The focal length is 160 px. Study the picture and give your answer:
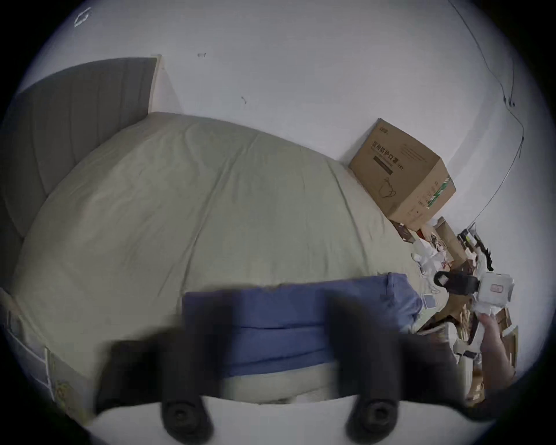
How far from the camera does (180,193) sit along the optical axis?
361mm

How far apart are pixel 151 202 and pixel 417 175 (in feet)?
3.83

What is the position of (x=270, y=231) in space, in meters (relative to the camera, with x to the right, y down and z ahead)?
(-0.019, 0.019, 0.400)

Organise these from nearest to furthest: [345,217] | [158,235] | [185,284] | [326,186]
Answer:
1. [185,284]
2. [158,235]
3. [345,217]
4. [326,186]

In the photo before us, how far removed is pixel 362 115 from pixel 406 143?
1.278ft

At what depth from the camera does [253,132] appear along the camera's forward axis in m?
0.88

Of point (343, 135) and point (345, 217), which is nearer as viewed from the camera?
point (345, 217)

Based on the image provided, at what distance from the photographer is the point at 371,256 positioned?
504 millimetres

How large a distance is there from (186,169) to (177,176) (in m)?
0.05

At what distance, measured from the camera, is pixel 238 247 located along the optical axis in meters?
0.33

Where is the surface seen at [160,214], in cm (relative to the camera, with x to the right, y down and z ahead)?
(-25.7, -1.9, 29.9)

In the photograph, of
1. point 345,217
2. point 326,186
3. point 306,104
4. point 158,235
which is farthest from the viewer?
point 306,104

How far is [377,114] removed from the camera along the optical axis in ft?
3.01

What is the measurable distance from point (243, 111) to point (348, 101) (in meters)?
0.70

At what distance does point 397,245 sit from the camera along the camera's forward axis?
2.220ft

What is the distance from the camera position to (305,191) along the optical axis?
2.010ft

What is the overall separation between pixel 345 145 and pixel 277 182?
0.89 meters

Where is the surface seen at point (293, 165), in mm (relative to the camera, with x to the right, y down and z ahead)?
(70, -272, 739)

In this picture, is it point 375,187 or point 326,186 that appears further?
point 375,187

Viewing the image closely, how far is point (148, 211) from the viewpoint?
28.9 centimetres

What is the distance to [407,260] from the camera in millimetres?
635

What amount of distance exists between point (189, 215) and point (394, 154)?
1162 millimetres

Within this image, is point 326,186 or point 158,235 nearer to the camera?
point 158,235
